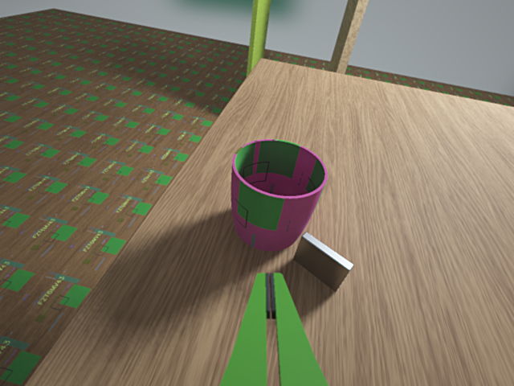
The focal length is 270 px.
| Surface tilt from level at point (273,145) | 89° |
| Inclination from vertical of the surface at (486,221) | 90° |
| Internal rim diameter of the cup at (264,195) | 9.1cm |
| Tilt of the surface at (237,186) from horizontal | 89° |
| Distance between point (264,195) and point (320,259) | 8.9cm |
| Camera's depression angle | 42° |
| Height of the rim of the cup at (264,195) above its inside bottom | 8.6cm |
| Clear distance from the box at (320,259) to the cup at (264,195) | 0.7cm |
